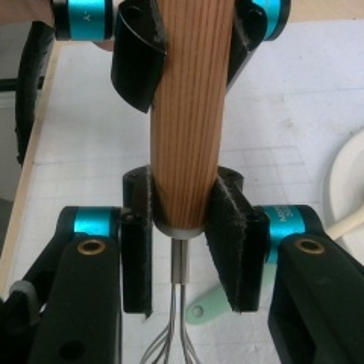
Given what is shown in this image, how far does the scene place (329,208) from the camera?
0.259 m

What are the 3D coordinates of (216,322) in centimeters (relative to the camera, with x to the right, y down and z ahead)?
(2.1, 9.1, 21.7)

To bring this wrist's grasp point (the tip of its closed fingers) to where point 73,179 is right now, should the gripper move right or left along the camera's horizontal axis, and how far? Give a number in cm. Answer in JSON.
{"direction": "left", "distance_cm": 9.3}

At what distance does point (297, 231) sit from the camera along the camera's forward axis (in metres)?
0.081

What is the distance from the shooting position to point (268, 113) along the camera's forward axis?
1.097ft

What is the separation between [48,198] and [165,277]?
0.123 meters

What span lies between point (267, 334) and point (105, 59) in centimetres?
33.8

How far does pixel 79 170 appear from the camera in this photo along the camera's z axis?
0.291 meters

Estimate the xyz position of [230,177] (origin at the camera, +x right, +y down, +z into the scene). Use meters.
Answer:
(0.014, -0.001, 0.104)

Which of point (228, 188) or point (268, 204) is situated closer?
point (228, 188)

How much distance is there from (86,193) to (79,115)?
0.101 meters

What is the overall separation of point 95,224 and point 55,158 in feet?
0.797

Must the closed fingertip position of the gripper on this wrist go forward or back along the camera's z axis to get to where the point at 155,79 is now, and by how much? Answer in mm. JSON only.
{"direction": "back", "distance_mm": 28}

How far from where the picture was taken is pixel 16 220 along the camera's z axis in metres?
0.260

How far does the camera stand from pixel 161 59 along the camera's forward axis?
0.264ft

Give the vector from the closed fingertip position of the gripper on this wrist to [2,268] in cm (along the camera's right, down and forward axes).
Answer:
(-13.3, 6.0, 12.4)

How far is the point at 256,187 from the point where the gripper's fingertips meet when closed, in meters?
0.180

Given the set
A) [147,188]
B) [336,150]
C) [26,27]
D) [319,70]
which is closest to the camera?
[147,188]

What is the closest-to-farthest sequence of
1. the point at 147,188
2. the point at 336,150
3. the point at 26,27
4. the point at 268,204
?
1. the point at 147,188
2. the point at 268,204
3. the point at 336,150
4. the point at 26,27

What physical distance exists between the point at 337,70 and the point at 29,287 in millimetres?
393

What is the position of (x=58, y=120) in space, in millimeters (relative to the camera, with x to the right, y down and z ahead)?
(-129, -64, 330)

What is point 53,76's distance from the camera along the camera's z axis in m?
0.377

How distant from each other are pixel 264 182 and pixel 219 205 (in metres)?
0.197

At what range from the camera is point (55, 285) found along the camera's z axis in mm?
56

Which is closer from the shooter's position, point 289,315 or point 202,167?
point 289,315

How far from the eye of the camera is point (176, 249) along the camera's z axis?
0.111 meters

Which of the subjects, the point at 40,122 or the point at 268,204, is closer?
the point at 268,204
